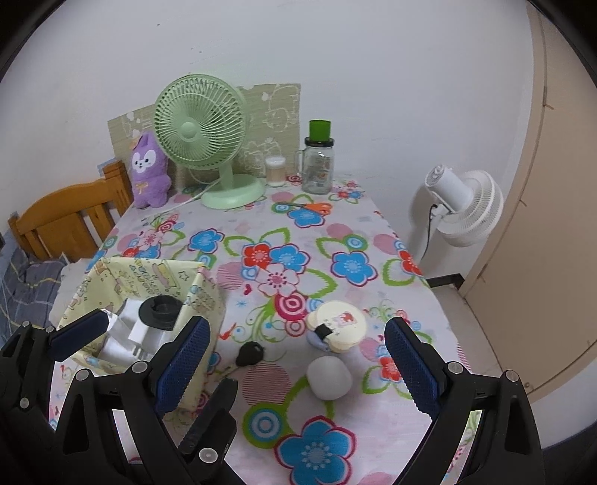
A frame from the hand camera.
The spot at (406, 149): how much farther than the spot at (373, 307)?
About 325 mm

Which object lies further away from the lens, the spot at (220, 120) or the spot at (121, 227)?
The spot at (121, 227)

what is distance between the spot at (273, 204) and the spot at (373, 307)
About 340 mm

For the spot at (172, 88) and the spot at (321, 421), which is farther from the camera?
The spot at (172, 88)

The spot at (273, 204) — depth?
About 539 mm

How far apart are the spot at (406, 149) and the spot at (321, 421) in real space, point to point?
About 773 mm

